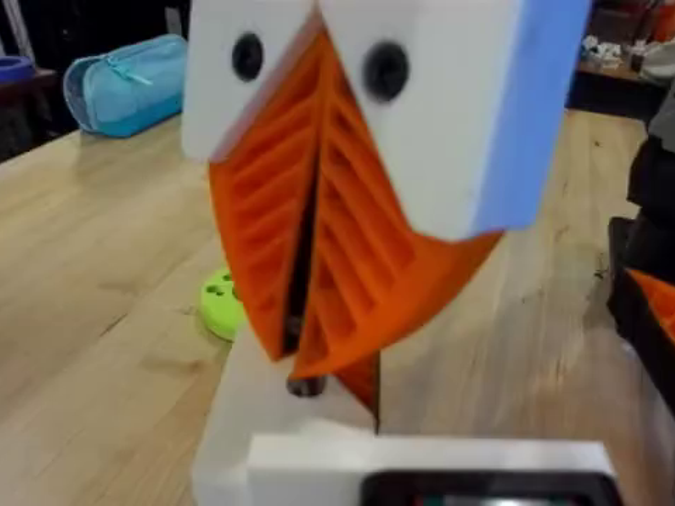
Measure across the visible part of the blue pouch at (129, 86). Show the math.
Actual size ≈ 11.6 cm
Edges: (119, 49), (142, 131)
Apparent size = √((142 − 119)² + (131 − 49)²) = 85 px
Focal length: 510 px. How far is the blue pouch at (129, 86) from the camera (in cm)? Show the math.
Distance = focal length × actual size ÷ apparent size = 510 × 11.6 ÷ 85 = 69.6 cm
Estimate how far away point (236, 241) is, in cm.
14.8
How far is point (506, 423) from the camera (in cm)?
34.7
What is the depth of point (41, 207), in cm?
54.7
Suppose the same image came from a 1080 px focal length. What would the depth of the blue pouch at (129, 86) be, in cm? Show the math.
Distance = focal length × actual size ÷ apparent size = 1080 × 11.6 ÷ 85 = 147.4 cm
